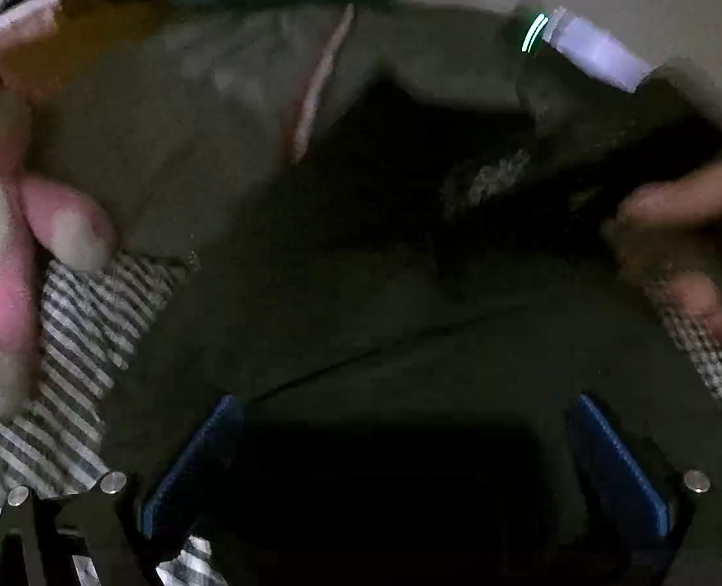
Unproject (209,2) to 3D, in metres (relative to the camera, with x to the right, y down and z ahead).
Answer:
(-0.283, -0.499, 0.527)

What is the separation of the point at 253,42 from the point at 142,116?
19.2 centimetres

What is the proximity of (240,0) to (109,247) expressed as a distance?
500 millimetres

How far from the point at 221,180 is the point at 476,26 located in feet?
2.060

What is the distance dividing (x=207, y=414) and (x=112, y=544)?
4.9cm

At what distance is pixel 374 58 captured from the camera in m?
0.455

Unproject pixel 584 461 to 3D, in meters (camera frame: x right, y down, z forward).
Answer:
(0.059, 0.046, 0.089)

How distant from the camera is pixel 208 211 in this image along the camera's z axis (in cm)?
34.9

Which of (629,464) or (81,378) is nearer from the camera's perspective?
(629,464)

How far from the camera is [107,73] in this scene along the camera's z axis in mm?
400

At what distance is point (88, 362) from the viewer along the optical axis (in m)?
0.252

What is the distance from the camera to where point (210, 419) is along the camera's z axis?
97 mm

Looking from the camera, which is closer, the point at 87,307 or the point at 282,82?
the point at 87,307

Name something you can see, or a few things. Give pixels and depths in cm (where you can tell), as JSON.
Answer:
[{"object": "checked bedsheet", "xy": [55, 326]}, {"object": "large dark garment", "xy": [413, 313]}, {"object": "grey quilt", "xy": [205, 118], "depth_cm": 36.4}]

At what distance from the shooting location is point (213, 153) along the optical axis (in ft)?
1.152

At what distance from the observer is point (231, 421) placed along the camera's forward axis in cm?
10.5

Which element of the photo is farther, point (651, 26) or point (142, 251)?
point (651, 26)

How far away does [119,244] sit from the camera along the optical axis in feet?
1.127
